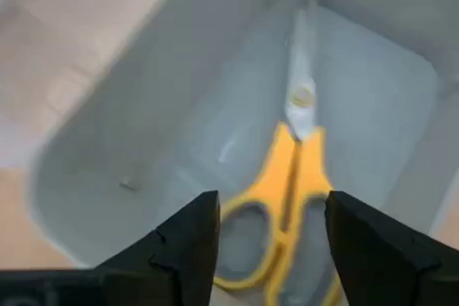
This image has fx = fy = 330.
> How far should you strafe to line up with the yellow-handled scissors at (294, 196)? (in metres)
0.016 metres to the right
> Along the approach direction, how far must the gripper still advance to reach the yellow-handled scissors at (294, 196)? (in metres)
0.043 metres
